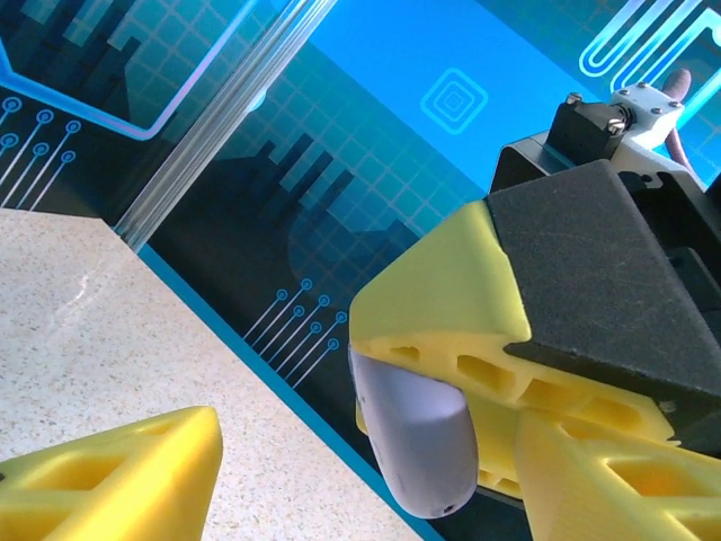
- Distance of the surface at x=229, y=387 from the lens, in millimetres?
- 546 millimetres.
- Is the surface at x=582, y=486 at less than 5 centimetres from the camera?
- No.
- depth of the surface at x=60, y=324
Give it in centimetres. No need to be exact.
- 43 centimetres.
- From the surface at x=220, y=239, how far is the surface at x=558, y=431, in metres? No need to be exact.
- 0.68 metres.
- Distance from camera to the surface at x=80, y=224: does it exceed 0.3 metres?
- Yes.
